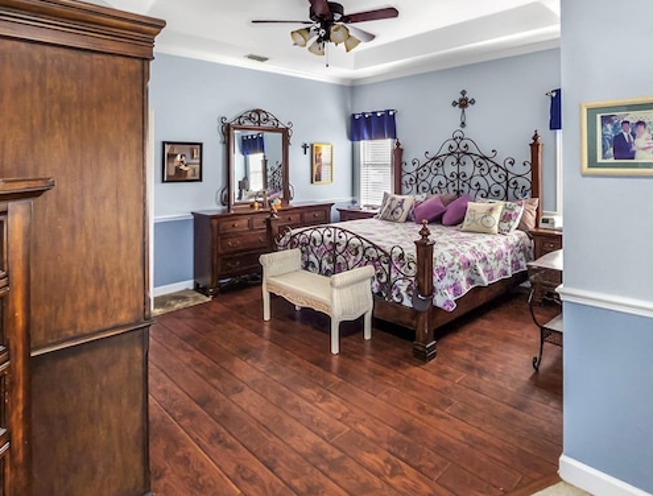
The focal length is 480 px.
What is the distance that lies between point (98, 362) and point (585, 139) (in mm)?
2106

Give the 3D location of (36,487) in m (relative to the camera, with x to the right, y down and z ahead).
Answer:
(-1.01, 0.83, 1.68)

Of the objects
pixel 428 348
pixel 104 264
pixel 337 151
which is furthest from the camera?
pixel 337 151

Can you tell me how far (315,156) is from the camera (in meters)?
7.16

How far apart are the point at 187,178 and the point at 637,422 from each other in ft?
16.9

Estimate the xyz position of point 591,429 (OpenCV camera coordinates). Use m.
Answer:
(1.17, 0.80, 2.02)

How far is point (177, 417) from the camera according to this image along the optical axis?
286cm

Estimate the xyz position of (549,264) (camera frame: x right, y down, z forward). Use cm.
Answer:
(152, 11, 316)

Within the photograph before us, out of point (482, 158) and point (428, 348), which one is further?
point (482, 158)

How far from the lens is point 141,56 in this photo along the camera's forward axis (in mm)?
1822

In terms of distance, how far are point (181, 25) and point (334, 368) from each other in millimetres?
3818

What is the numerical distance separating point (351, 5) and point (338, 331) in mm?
3025

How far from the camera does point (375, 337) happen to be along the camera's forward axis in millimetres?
4123

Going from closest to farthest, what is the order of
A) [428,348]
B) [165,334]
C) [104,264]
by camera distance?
[104,264] → [428,348] → [165,334]

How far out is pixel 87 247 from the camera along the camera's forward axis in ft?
5.69

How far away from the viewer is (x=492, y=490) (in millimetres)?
2090

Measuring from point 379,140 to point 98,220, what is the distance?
607 centimetres

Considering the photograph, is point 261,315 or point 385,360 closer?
point 385,360

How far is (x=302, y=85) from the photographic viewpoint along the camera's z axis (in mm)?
6982

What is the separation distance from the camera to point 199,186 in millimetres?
6006

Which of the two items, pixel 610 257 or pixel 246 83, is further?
pixel 246 83

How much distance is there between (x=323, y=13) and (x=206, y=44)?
2.12 metres

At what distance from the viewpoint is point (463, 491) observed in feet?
6.86
